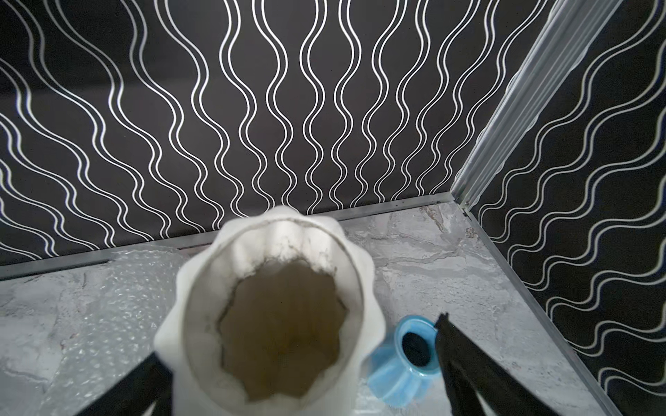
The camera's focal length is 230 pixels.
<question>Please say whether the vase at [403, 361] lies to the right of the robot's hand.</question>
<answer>yes</answer>
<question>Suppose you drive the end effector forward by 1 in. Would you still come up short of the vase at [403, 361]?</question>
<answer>yes</answer>
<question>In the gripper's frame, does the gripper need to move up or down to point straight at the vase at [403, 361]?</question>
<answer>down</answer>
